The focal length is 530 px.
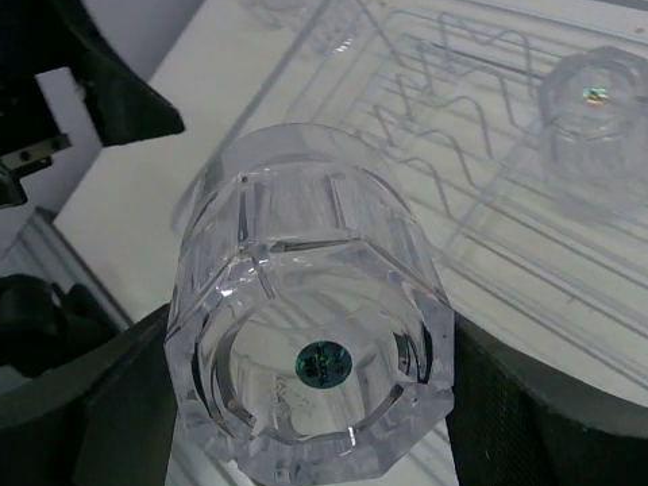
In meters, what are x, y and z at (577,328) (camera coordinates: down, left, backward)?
(0.061, -0.180, -0.380)

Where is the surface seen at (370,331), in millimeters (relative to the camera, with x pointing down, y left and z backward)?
(19, -10, -115)

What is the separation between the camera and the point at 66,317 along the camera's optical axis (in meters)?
0.548

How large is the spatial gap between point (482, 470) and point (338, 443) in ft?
0.110

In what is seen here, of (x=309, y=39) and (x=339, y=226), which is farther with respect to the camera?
(x=309, y=39)

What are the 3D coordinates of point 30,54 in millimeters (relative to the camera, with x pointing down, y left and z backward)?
(-99, 154, -272)

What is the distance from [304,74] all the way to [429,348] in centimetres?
53.9

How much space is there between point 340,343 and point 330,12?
0.583 metres

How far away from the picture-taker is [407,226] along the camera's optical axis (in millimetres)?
138

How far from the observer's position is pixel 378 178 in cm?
15.5

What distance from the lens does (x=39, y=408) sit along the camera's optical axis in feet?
0.250

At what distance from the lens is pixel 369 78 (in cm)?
55.4

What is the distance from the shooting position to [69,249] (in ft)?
2.327

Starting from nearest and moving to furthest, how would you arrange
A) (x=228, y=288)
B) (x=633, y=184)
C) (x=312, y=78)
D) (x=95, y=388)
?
(x=95, y=388)
(x=228, y=288)
(x=633, y=184)
(x=312, y=78)

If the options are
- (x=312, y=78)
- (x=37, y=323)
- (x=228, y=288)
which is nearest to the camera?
(x=228, y=288)

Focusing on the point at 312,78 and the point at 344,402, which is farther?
the point at 312,78

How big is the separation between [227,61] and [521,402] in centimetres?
67.7

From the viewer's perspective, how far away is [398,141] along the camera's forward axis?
0.511 m

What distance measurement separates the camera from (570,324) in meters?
0.383

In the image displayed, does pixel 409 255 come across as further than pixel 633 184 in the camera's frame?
No

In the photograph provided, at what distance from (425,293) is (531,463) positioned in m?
0.042

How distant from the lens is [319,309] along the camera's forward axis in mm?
112

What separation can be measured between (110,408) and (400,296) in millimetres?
58
